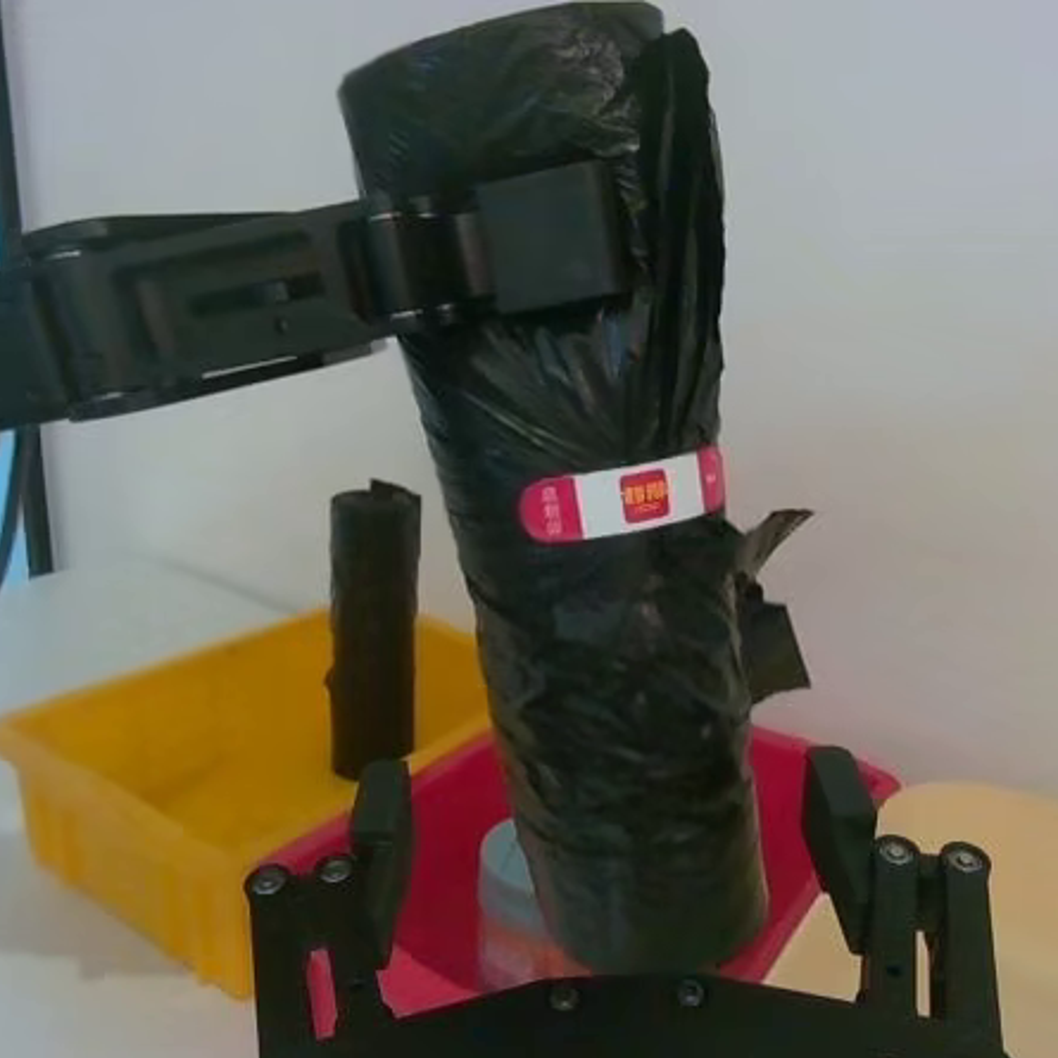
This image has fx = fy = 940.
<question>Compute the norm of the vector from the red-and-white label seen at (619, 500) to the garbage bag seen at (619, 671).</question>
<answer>2.7 cm</answer>
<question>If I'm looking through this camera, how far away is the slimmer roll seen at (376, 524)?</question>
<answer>46.4 cm</answer>
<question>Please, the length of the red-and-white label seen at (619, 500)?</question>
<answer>3.3 cm</answer>
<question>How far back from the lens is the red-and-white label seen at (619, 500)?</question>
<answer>14.3 cm</answer>
